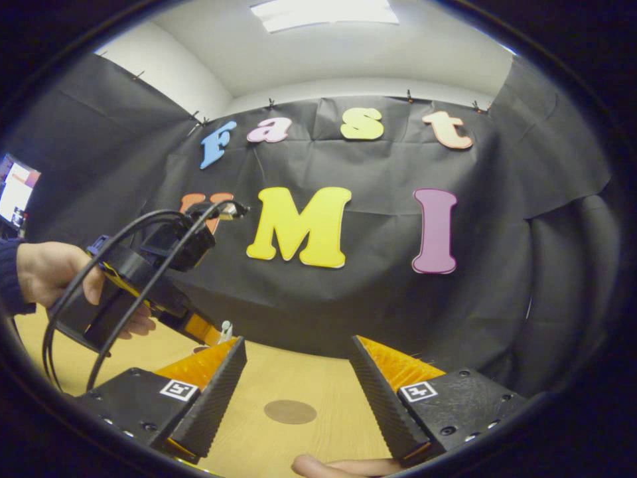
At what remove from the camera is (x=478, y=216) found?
0.561m

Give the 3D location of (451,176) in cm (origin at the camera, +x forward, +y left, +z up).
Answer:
(62.5, -48.6, 25.5)

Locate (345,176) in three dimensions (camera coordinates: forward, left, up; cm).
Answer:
(76.2, -10.4, 26.8)

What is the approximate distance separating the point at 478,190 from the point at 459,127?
36.4cm

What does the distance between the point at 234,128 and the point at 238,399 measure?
4.553 feet

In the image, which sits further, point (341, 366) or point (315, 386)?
point (341, 366)

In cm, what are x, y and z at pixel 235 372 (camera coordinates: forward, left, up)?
(10.3, 5.1, -9.7)

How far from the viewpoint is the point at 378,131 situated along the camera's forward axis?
78.7cm

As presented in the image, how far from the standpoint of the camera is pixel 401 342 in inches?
23.51

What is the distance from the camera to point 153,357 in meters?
0.329

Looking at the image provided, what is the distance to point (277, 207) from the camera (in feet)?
2.593

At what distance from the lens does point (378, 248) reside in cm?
64.6

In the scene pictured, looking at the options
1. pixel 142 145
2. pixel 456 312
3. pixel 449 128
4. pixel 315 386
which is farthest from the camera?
pixel 142 145

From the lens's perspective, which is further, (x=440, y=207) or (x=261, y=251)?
(x=261, y=251)

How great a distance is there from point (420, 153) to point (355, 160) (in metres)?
0.272

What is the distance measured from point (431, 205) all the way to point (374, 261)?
273mm

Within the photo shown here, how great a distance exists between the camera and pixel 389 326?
1.999ft

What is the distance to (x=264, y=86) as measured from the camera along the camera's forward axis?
1.592m

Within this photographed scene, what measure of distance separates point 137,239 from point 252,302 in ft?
2.743

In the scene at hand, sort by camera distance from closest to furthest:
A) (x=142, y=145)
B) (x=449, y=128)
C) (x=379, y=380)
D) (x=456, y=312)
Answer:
(x=379, y=380)
(x=456, y=312)
(x=449, y=128)
(x=142, y=145)

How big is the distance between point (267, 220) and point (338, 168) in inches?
14.01

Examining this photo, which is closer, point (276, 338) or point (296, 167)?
point (276, 338)

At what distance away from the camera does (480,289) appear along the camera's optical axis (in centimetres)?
51.7
